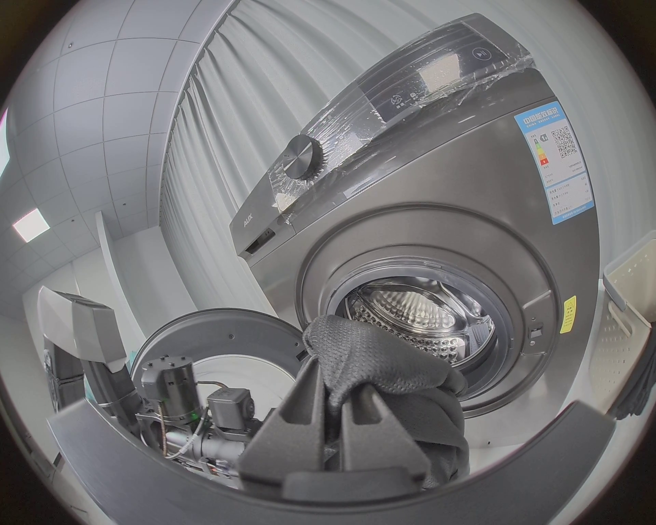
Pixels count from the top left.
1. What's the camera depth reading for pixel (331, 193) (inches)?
8.6
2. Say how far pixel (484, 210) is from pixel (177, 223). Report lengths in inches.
129.8
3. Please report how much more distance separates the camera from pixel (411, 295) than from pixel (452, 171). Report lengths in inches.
15.8
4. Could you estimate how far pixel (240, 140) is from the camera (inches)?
36.6
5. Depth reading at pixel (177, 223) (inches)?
86.9
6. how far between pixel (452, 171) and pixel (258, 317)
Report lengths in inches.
14.6
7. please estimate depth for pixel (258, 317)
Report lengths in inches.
12.7
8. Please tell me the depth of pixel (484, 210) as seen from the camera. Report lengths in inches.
5.4
